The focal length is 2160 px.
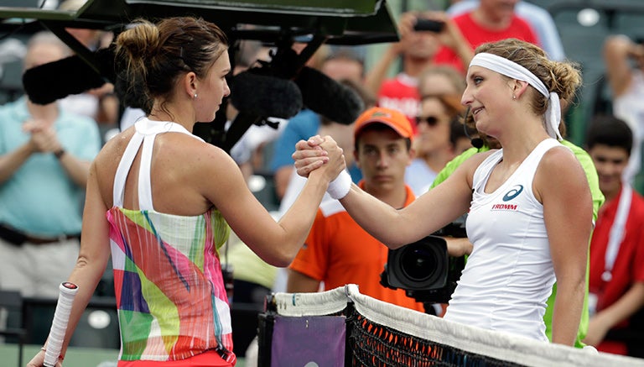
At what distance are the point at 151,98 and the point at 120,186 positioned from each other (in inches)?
15.3

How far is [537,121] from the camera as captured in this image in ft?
23.9

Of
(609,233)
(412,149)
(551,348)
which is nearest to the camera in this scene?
(551,348)

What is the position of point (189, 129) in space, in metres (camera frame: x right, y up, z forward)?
(-0.43, 0.17, 6.98)

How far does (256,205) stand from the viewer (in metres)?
6.80

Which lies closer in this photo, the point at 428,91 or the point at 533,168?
the point at 533,168

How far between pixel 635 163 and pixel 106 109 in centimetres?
433

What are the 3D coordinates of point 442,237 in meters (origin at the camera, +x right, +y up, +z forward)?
(0.49, -0.22, 8.75)

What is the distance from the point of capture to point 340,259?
10.3 metres

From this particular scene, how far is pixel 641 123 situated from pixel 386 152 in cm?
771

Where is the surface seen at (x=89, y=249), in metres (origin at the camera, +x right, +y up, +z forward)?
(-0.76, -0.22, 7.05)

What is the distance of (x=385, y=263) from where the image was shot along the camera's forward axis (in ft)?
33.2

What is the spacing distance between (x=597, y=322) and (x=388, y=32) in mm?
4018

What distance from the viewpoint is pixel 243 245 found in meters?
14.7

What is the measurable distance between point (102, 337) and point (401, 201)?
3651 millimetres

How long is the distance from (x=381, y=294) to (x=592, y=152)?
4.27m

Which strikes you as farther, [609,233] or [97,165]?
[609,233]

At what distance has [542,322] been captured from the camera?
710cm

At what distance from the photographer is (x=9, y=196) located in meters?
14.0

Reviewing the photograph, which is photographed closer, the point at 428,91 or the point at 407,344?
the point at 407,344

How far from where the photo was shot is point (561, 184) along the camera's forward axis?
6.76 meters

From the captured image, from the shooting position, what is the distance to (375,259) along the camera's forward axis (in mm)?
10180

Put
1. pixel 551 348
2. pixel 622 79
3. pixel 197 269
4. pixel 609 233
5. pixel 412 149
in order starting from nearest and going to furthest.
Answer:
pixel 551 348
pixel 197 269
pixel 412 149
pixel 609 233
pixel 622 79
